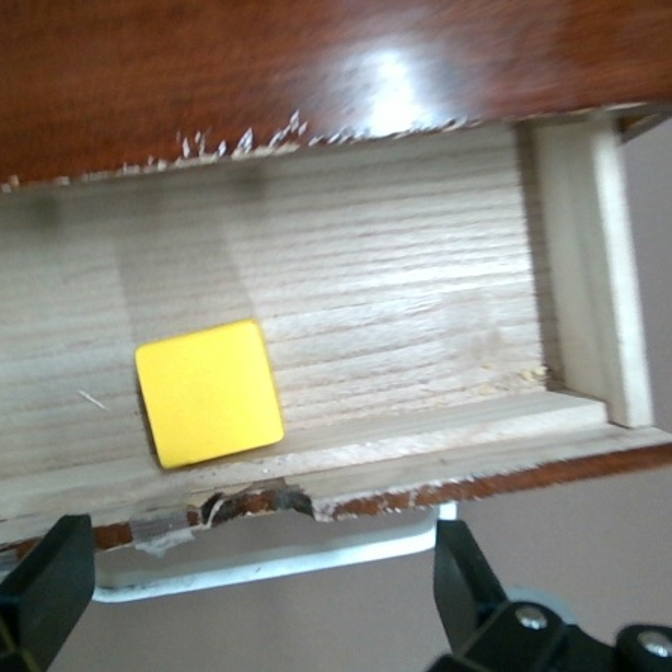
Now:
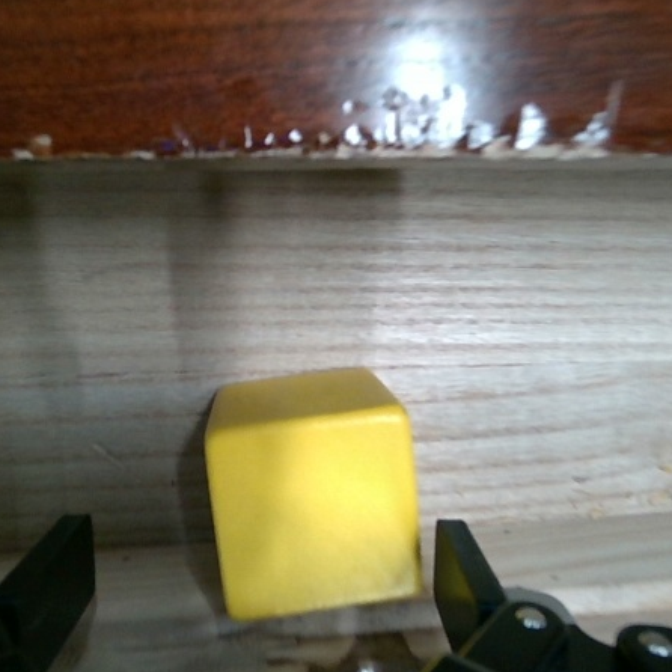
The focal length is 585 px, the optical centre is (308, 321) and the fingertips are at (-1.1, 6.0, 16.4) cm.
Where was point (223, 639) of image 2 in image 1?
[165, 489]
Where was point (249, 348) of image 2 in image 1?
[176, 314]
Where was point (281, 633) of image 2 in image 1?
[204, 485]
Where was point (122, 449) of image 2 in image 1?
[99, 393]
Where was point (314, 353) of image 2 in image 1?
[219, 312]
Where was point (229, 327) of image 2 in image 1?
[161, 302]
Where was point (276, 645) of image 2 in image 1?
[199, 488]
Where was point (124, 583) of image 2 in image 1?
[104, 472]
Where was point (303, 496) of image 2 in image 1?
[198, 382]
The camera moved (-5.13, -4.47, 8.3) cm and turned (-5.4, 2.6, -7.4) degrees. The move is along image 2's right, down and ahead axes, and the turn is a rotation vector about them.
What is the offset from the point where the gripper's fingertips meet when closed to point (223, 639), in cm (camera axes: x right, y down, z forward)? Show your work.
Match in image 1: (165, 489)
Lens distortion: small
Corrected for the turn = (165, 489) rotated by (5.4, -2.6, 7.4) degrees = (123, 411)
Shift in y = 411 - 639 = -228 px
Pixels from centre = 411 - 321 = 90 px
Depth = (focal length * move down - pixels from centre * move ahead) / shift = (585 * (-4.47) - 90 * 8.3) / (-228) = (-2614.95 - 747) / (-228) = -3361.95 / (-228) = 14.7 cm
Right of the camera = (x - centre x) * depth / focal length = (223 - 308) * 14.7 / 585 = -2.1 cm
Down from the camera = (y - centre y) * depth / focal length = (639 - 321) * 14.7 / 585 = 8.0 cm
Offset = (right, down, depth) - fingertips = (-2.1, 8.0, 14.7) - (-1.1, 6.0, 16.4) = (-1.0, 2.0, -1.7) cm
Would the fingertips close on that exact spot? no
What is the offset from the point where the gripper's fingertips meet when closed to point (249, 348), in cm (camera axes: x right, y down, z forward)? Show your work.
Match in image 1: (176, 314)
Lens distortion: small
Corrected for the turn = (176, 314) rotated by (5.4, -2.6, 7.4) degrees = (152, 239)
Shift in y = 239 - 348 = -109 px
Pixels from centre = 239 - 321 = -82 px
Depth = (focal length * move down - pixels from centre * move ahead) / shift = (585 * (-4.47) - (-82) * 8.3) / (-109) = (-2614.95 - (-680.6)) / (-109) = -1934.35 / (-109) = 17.7 cm
Right of the camera = (x - centre x) * depth / focal length = (249 - 308) * 17.7 / 585 = -1.8 cm
Down from the camera = (y - centre y) * depth / focal length = (348 - 321) * 17.7 / 585 = 0.8 cm
Offset = (right, down, depth) - fingertips = (-1.8, 0.8, 17.7) - (-1.1, 6.0, 16.4) = (-0.7, -5.2, 1.3) cm
Would the fingertips close on that exact spot? no
